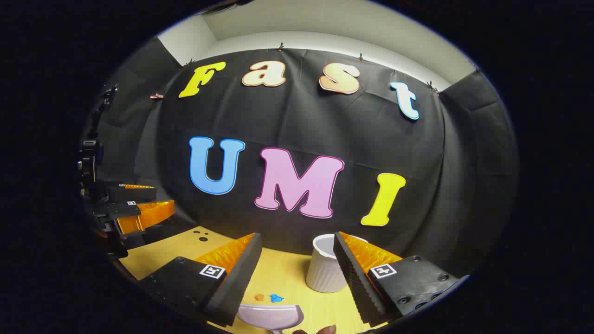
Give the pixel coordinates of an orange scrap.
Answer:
(259, 297)

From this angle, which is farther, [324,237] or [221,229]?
[221,229]

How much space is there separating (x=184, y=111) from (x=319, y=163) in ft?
2.62

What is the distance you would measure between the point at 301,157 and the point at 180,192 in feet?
2.29

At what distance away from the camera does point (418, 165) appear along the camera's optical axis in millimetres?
579

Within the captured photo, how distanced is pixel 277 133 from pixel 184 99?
2.110ft

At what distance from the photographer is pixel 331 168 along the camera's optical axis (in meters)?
0.60

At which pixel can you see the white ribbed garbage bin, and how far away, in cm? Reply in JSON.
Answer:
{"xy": [322, 271], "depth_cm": 36.7}

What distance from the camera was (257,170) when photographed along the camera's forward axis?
63.8cm

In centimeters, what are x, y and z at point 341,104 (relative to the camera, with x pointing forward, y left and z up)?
(57.9, -19.5, 33.6)

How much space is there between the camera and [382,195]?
0.60 meters

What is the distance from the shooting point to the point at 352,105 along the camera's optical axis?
575mm

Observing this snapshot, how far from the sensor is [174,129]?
57.7 cm

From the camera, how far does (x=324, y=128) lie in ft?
1.93

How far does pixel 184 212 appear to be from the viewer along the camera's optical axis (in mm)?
630

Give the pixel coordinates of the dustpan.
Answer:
(271, 315)

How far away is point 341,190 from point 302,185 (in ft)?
0.56

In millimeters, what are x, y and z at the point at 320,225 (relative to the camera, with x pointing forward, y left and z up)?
(647, -105, -293)
